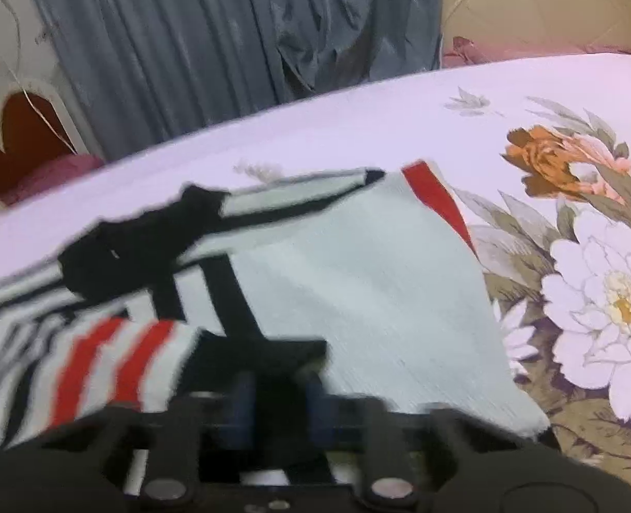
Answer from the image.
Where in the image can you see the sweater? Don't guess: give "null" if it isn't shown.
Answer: <366, 289>
